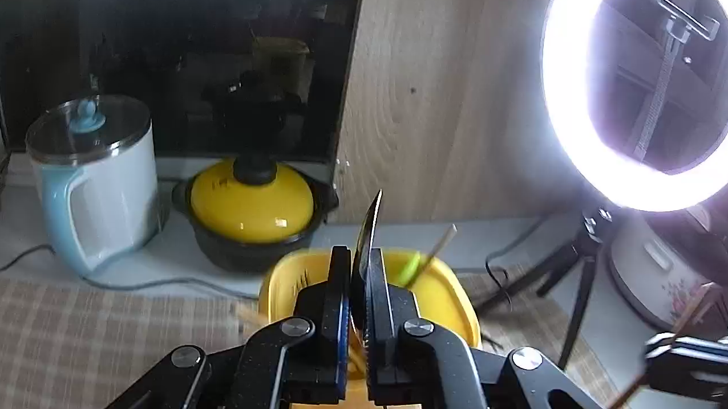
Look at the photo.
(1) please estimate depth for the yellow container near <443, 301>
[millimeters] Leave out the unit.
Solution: 251
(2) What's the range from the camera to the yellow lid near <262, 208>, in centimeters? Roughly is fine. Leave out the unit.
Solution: 35
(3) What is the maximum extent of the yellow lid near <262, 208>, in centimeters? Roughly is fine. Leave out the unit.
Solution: 14
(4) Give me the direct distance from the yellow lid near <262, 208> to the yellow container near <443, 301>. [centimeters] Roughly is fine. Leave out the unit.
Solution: 20
